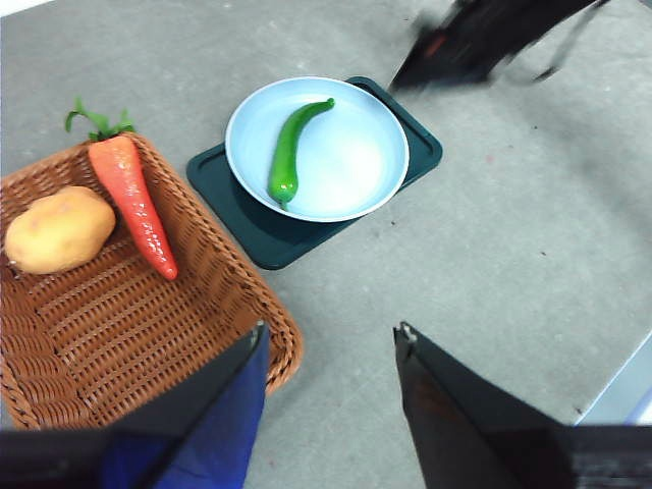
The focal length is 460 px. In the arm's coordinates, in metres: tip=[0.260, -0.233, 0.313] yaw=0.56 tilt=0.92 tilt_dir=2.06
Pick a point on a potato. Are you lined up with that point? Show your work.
Potato: at (64, 228)
Where the gripper would land if lowered vertically: (305, 480)
Error right in the picture ≈ -0.208 m
Error up in the picture ≈ 0.181 m
Picture right, in the arm's axes = (cos(yaw), sin(yaw)) = (cos(0.56), sin(0.56)) = (0.847, 0.531)
Picture up, in the arm's axes = (-sin(yaw), cos(yaw)) = (-0.531, 0.847)
Move = error right × picture right + error up × picture up = -0.208 × (0.847, 0.531) + 0.181 × (-0.531, 0.847) = (-0.272, 0.043) m
Goal = tip + move = (0.260, -0.233) + (-0.272, 0.043) = (-0.012, -0.190) m
Distance to move = √((-0.272)² + 0.043²) = 0.275 m
Lined up (within 0.02 m)? 0.275 ≥ 0.02, so no
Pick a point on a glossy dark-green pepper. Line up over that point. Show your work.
Glossy dark-green pepper: at (283, 180)
Where the gripper would land if lowered vertically: (305, 480)
Error right in the picture ≈ -0.031 m
Error up in the picture ≈ 0.277 m
Picture right, in the arm's axes = (cos(yaw), sin(yaw)) = (cos(0.56), sin(0.56)) = (0.847, 0.531)
Picture up, in the arm's axes = (-sin(yaw), cos(yaw)) = (-0.531, 0.847)
Move = error right × picture right + error up × picture up = -0.031 × (0.847, 0.531) + 0.277 × (-0.531, 0.847) = (-0.173, 0.218) m
Goal = tip + move = (0.260, -0.233) + (-0.173, 0.218) = (0.087, -0.015) m
Distance to move = √((-0.173)² + 0.218²) = 0.278 m
Lined up already (within 0.02 m)? 0.278 ≥ 0.02, so no
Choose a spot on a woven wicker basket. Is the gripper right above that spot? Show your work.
Woven wicker basket: at (103, 335)
Where the gripper would land if lowered vertically: (305, 480)
Error right in the picture ≈ -0.179 m
Error up in the picture ≈ 0.111 m
Picture right, in the arm's axes = (cos(yaw), sin(yaw)) = (cos(0.56), sin(0.56)) = (0.847, 0.531)
Picture up, in the arm's axes = (-sin(yaw), cos(yaw)) = (-0.531, 0.847)
Move = error right × picture right + error up × picture up = -0.179 × (0.847, 0.531) + 0.111 × (-0.531, 0.847) = (-0.211, -0.001) m
Goal = tip + move = (0.260, -0.233) + (-0.211, -0.001) = (0.049, -0.234) m
Distance to move = √((-0.211)² + (-0.001)²) = 0.211 m
Lined up (within 0.02 m)? 0.211 ≥ 0.02, so no
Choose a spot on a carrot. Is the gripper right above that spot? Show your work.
Carrot: at (114, 157)
Where the gripper would land if lowered vertically: (305, 480)
Error right in the picture ≈ -0.180 m
Error up in the picture ≈ 0.251 m
Picture right, in the arm's axes = (cos(yaw), sin(yaw)) = (cos(0.56), sin(0.56)) = (0.847, 0.531)
Picture up, in the arm's axes = (-sin(yaw), cos(yaw)) = (-0.531, 0.847)
Move = error right × picture right + error up × picture up = -0.180 × (0.847, 0.531) + 0.251 × (-0.531, 0.847) = (-0.286, 0.117) m
Goal = tip + move = (0.260, -0.233) + (-0.286, 0.117) = (-0.026, -0.116) m
Distance to move = √((-0.286)² + 0.117²) = 0.309 m
Lined up (within 0.02 m)? 0.309 ≥ 0.02, so no
